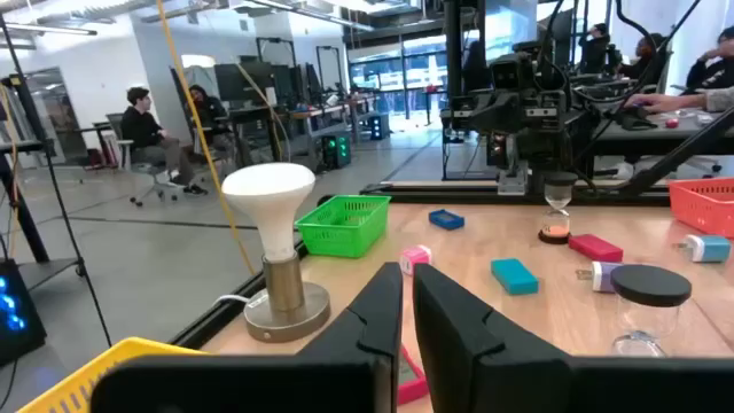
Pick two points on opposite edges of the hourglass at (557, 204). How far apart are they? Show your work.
Actual span ≈ 10.4 cm
Edges: (554, 243), (561, 173)
Span in pixels = √((561 − 554)² + (243 − 173)²) = 70 px
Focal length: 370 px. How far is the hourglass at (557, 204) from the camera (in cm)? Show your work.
Distance from the camera = focal length × actual span ÷ span in pixels = 370 × 10.4 ÷ 70 = 55.0 cm
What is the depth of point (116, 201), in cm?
439.5
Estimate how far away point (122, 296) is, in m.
2.25
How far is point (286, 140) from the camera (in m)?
4.18
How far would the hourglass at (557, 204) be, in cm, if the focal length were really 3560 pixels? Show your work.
Distance from the camera = focal length × actual span ÷ span in pixels = 3560 × 10.4 ÷ 70 = 528.9 cm
